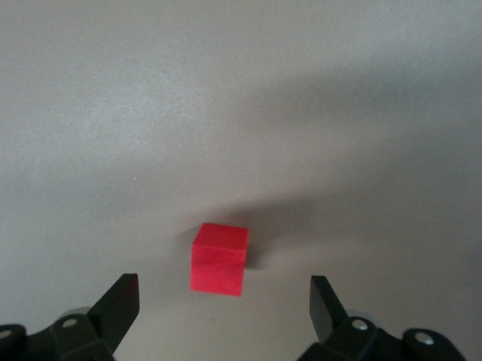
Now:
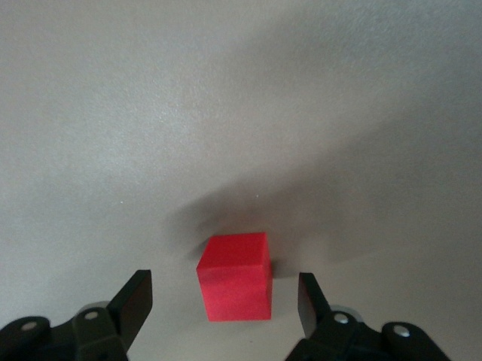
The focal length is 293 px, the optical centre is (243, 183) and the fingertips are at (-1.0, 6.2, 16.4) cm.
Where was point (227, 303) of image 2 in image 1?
[209, 277]
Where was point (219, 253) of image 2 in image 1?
[209, 236]
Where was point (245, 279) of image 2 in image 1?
[228, 260]
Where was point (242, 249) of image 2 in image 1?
[229, 237]
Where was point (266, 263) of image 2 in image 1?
[246, 250]
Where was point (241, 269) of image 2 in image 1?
[226, 251]
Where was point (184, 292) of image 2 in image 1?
[167, 266]
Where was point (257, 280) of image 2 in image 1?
[238, 262]
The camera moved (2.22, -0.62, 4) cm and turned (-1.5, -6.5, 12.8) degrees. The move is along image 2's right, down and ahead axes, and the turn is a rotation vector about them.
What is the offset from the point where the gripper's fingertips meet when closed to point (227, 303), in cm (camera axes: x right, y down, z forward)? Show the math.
Match in image 1: (209, 277)
Lens distortion: small
Without the rotation = (209, 277) rotated by (1.5, 6.5, -12.8) degrees = (263, 270)
Disparity in x = 263 - 227 = 36 px
Pixels from centre = 263 - 243 = 20 px
Depth = (focal length * move right - pixels from centre * move ahead) / disparity = (293 * 2.22 - 20 * 4) / 36 = (650.46 - 80) / 36 = 570.46 / 36 = 15.8 cm
Right of the camera = (x - centre x) * depth / focal length = (227 - 243) * 15.8 / 293 = -0.9 cm
Down from the camera = (y - centre y) * depth / focal length = (303 - 183) * 15.8 / 293 = 6.5 cm
From the fingertips = (right, down, depth) - fingertips = (-0.9, 6.5, 15.8) - (-1.0, 6.2, 16.4) = (0.1, 0.3, -0.6) cm
Would closing now pinch that exact spot? yes
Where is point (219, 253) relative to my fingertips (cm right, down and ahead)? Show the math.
Match in image 1: (209, 236)
Lens distortion: small
Without the rotation = (209, 236) rotated by (1.5, 6.5, -12.8) degrees = (254, 230)
Disparity in x = 254 - 219 = 35 px
Pixels from centre = 254 - 243 = 11 px
Depth = (focal length * move right - pixels from centre * move ahead) / disparity = (293 * 2.22 - 11 * 4) / 35 = (650.46 - 44) / 35 = 606.46 / 35 = 17.3 cm
Right of the camera = (x - centre x) * depth / focal length = (219 - 243) * 17.3 / 293 = -1.4 cm
Down from the camera = (y - centre y) * depth / focal length = (253 - 183) * 17.3 / 293 = 4.1 cm
From the fingertips = (right, down, depth) - fingertips = (-1.4, 4.1, 17.3) - (-1.0, 6.2, 16.4) = (-0.4, -2.1, 0.9) cm
Would closing now pinch that exact spot? no
